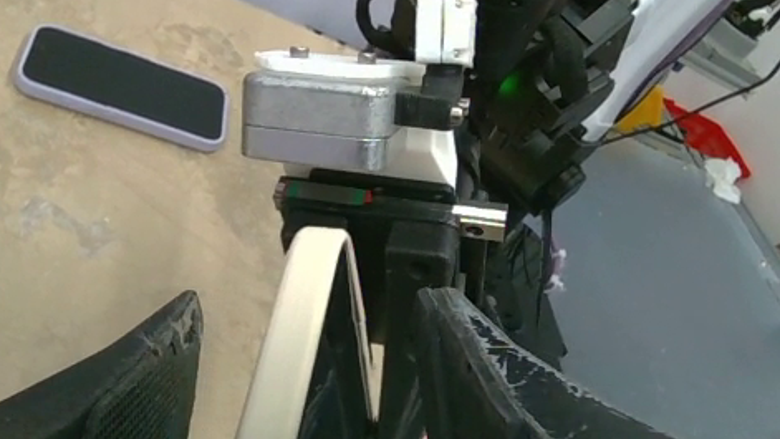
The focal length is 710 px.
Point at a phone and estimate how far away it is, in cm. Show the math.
Position in the image: (73, 70)
Endpoints: (20, 53), (226, 122)
Apparent size = √((226 − 20)² + (122 − 53)²) = 217 px
Physical size ≈ 15.2 cm
Depth = focal length × physical size ÷ apparent size = 710 × 15.2 ÷ 217 = 49.7 cm
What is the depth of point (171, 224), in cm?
47.4
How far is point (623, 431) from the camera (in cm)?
7.8
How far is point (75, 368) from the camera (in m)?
0.102
